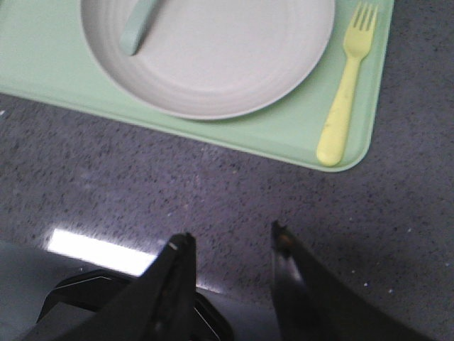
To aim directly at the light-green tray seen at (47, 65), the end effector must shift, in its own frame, up.
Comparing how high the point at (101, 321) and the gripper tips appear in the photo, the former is lower.
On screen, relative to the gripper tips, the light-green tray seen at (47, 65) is higher.
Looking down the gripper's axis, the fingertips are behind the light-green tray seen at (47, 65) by 0.245 metres.
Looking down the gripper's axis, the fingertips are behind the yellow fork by 0.261 metres.
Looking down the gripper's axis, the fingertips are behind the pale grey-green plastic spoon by 0.252 metres.
